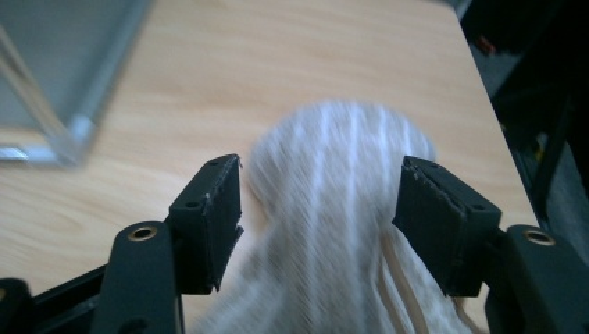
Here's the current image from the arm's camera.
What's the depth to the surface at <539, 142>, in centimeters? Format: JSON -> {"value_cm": 118.6}
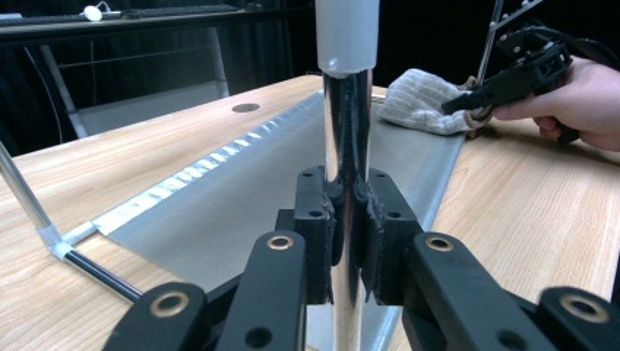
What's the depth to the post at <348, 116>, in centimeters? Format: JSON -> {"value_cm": 8.2}
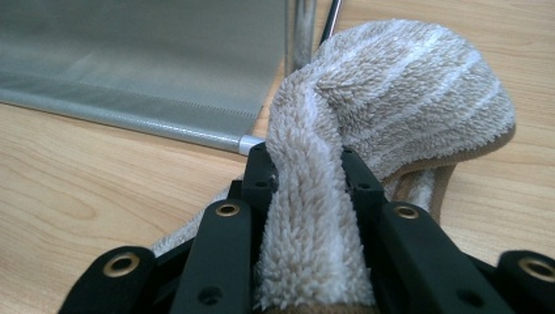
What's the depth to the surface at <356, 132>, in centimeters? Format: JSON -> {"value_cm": 10.8}
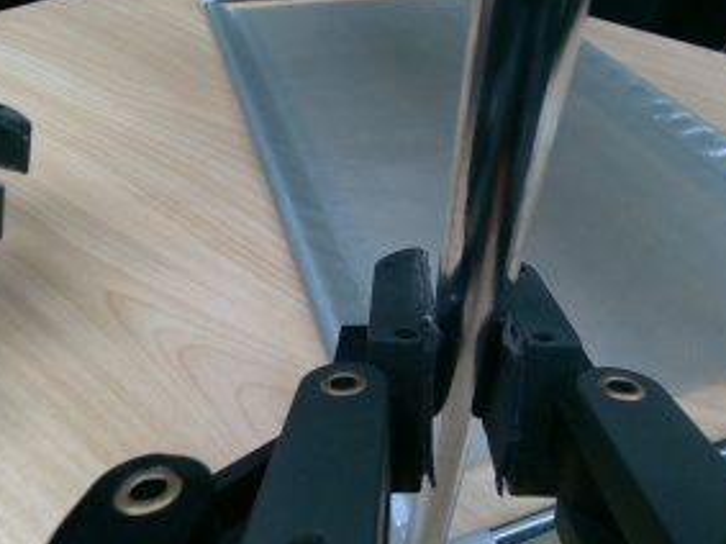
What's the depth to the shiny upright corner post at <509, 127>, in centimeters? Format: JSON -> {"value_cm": 6.3}
